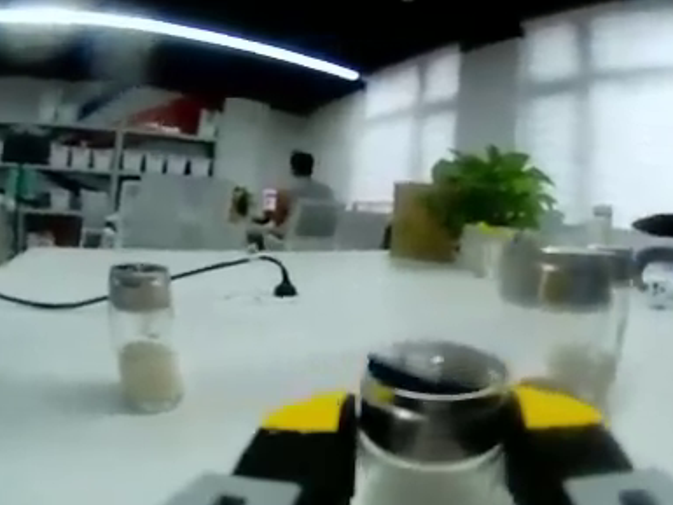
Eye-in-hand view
[request] Find a small jar. Give the pixel, then the depth in meters.
[reply] [142, 338], 0.21 meters
[request] depth from camera for the spot at pixel [509, 58]
I need it in meters.
[reply] 2.56 meters
